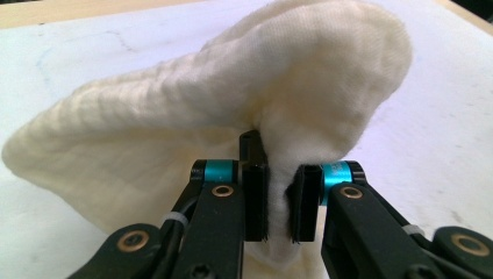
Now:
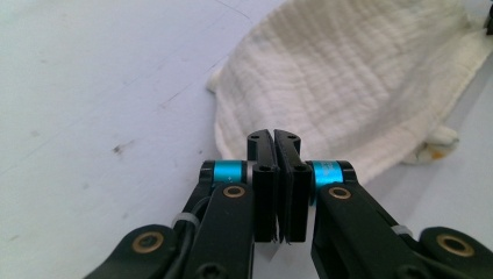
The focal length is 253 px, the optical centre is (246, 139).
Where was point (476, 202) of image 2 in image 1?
out of view
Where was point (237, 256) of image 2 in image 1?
on the gripper
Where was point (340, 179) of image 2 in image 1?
on the gripper
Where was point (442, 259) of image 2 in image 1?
on the gripper
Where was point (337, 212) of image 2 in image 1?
on the gripper
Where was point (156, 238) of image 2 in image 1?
on the gripper
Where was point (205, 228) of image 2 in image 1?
on the gripper
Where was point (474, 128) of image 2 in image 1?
out of view
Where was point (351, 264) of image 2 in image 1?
on the gripper
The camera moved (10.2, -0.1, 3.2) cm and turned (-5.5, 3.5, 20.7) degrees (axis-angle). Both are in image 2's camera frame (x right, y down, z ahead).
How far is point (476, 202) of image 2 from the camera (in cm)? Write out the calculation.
Match in image 1: out of view, so can't triangulate
Estimated depth ≈ 14.9 cm
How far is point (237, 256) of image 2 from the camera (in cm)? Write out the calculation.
Match in image 1: it moves with the camera, so can't triangulate
Estimated depth ≈ 5.1 cm
